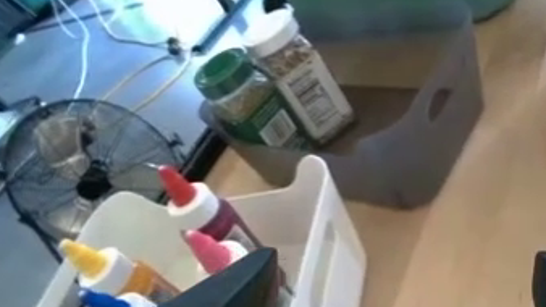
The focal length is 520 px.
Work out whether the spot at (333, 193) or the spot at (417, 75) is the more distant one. I'd go with the spot at (417, 75).
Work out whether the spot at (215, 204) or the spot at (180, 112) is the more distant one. I'd go with the spot at (180, 112).
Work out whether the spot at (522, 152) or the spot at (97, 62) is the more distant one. I'd go with the spot at (97, 62).
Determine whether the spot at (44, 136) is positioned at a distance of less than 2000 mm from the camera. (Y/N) Y
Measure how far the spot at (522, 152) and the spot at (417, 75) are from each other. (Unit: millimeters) 121 mm or so.
